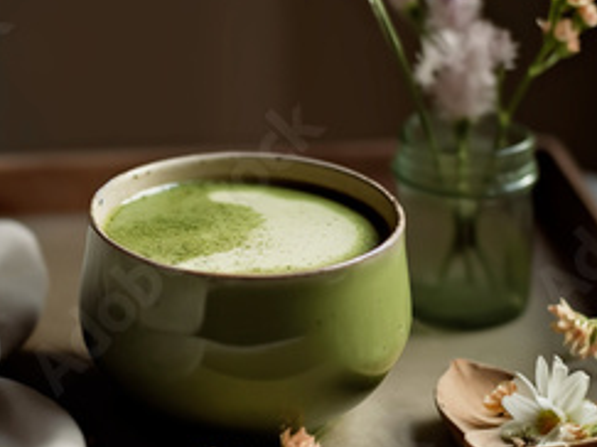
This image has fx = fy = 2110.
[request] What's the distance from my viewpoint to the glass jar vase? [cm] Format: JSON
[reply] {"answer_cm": 85.6}
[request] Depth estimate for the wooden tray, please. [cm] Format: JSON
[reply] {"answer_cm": 77.9}
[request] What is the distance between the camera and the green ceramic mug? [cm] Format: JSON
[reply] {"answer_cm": 72.1}
